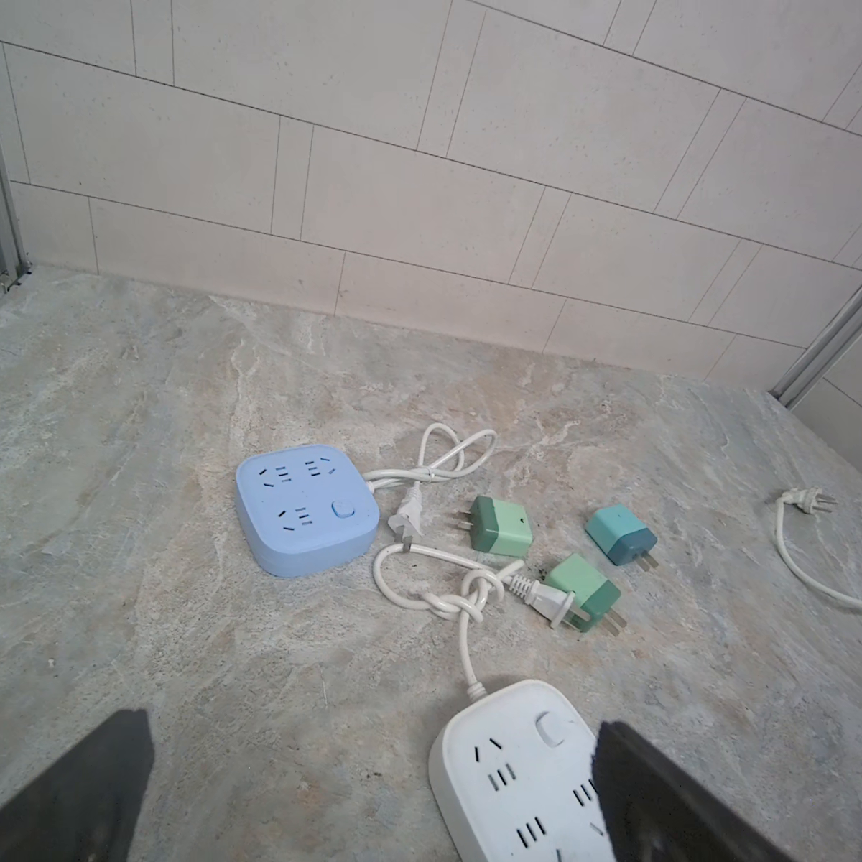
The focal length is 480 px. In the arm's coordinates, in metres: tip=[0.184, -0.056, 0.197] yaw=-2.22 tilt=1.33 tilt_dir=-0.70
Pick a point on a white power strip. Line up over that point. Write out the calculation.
White power strip: pixel (513, 749)
Spot straight below the gripper: below the picture
Gap right in the picture ≈ 0.123 m
Gap up in the picture ≈ 0.067 m
Picture right, in the arm's axes = (cos(yaw), sin(yaw)) = (cos(-2.22), sin(-2.22)) = (-0.605, -0.797)
Picture up, in the arm's axes = (-sin(yaw), cos(yaw)) = (0.797, -0.605)
Move = gap right · picture right + gap up · picture up = 0.123 · (-0.605, -0.797) + 0.067 · (0.797, -0.605) = (-0.021, -0.139) m
Target = tip + move = (0.184, -0.056) + (-0.021, -0.139) = (0.163, -0.195) m
Length of the move = √((-0.021)² + (-0.139)²) = 0.141 m
Already lined up (within 0.02 m)? 0.141 ≥ 0.02, so no
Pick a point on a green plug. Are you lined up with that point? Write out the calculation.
Green plug: pixel (571, 576)
Spot straight below the gripper: below the picture
Gap right in the picture ≈ 0.204 m
Gap up in the picture ≈ 0.191 m
Picture right, in the arm's axes = (cos(yaw), sin(yaw)) = (cos(-2.22), sin(-2.22)) = (-0.605, -0.797)
Picture up, in the arm's axes = (-sin(yaw), cos(yaw)) = (0.797, -0.605)
Move = gap right · picture right + gap up · picture up = 0.204 · (-0.605, -0.797) + 0.191 · (0.797, -0.605) = (0.029, -0.278) m
Target = tip + move = (0.184, -0.056) + (0.029, -0.278) = (0.213, -0.334) m
Length of the move = √(0.029² + (-0.278)²) = 0.280 m
Lined up (within 0.02 m)? 0.280 ≥ 0.02, so no
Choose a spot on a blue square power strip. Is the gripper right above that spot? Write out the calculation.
Blue square power strip: pixel (303, 498)
Spot straight below the gripper: below the picture
Gap right in the picture ≈ -0.011 m
Gap up in the picture ≈ 0.220 m
Picture right, in the arm's axes = (cos(yaw), sin(yaw)) = (cos(-2.22), sin(-2.22)) = (-0.605, -0.797)
Picture up, in the arm's axes = (-sin(yaw), cos(yaw)) = (0.797, -0.605)
Move = gap right · picture right + gap up · picture up = -0.011 · (-0.605, -0.797) + 0.220 · (0.797, -0.605) = (0.182, -0.124) m
Target = tip + move = (0.184, -0.056) + (0.182, -0.124) = (0.366, -0.180) m
Length of the move = √(0.182² + (-0.124)²) = 0.220 m
Lined up (within 0.02 m)? 0.220 ≥ 0.02, so no
